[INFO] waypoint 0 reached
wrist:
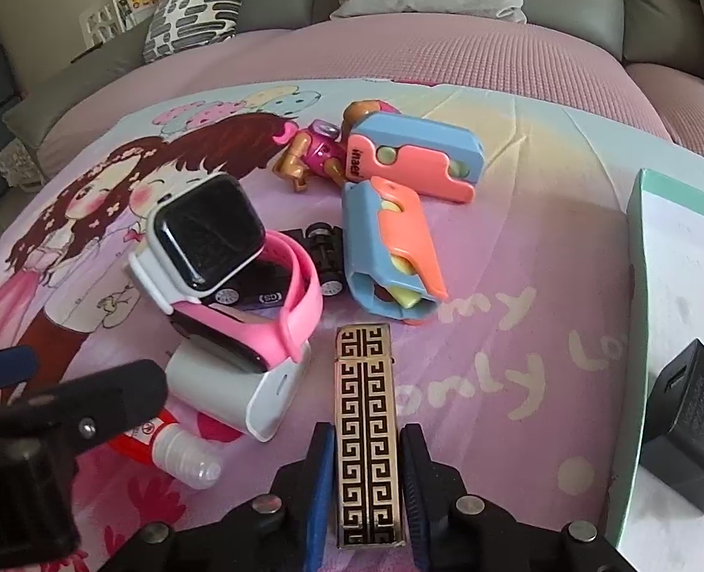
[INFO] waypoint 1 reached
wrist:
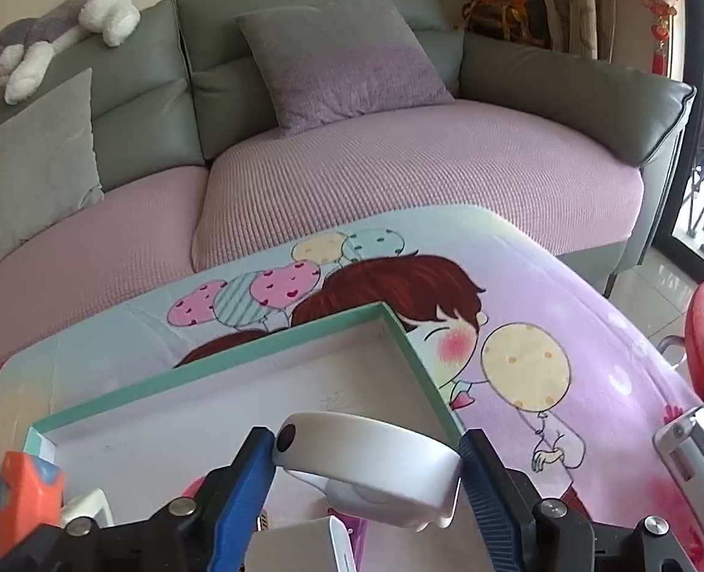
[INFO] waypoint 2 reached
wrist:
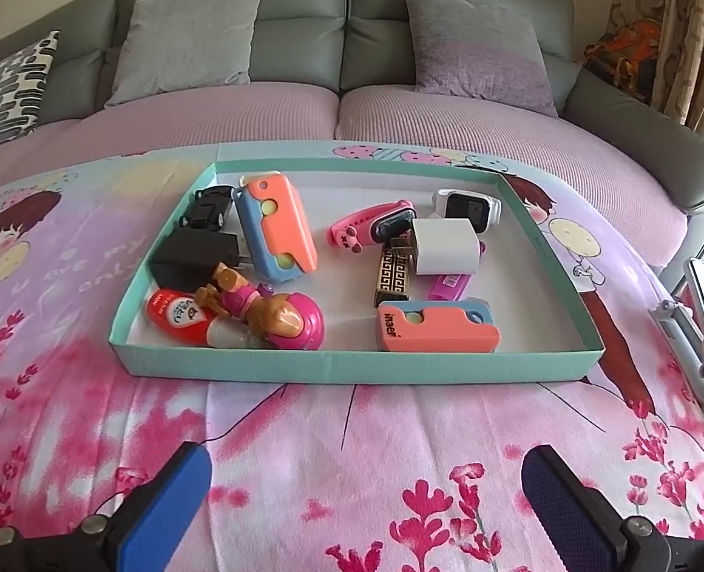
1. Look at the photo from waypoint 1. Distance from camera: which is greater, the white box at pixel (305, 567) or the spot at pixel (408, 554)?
the spot at pixel (408, 554)
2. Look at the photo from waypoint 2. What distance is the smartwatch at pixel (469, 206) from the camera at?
11.8 inches
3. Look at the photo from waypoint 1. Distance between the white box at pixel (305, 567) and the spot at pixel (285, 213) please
15.9 inches
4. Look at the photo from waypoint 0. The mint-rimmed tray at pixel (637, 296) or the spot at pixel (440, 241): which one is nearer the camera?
the mint-rimmed tray at pixel (637, 296)
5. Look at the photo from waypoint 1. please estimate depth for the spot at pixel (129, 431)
8.5 inches
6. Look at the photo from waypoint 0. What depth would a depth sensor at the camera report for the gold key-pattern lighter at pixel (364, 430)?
4.4 inches
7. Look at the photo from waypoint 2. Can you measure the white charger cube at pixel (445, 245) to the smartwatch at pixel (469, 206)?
3.3 inches
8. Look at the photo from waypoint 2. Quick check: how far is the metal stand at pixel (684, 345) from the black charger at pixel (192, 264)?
15.8 inches
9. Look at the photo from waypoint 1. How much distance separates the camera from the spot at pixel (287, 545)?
4.8 inches
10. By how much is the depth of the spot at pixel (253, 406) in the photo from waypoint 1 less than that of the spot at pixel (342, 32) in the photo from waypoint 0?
12.9 inches
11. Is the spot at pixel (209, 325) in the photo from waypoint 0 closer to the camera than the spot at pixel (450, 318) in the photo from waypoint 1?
yes
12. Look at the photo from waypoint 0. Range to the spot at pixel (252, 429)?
4.5 inches
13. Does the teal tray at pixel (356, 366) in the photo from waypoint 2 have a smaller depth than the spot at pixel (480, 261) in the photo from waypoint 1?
yes
